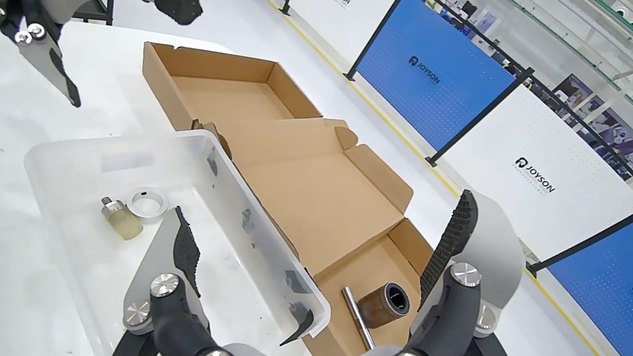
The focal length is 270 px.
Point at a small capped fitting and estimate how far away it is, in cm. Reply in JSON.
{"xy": [121, 221], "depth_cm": 32.8}
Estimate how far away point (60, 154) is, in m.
0.273
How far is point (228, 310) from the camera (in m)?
0.338
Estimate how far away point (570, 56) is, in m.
3.432
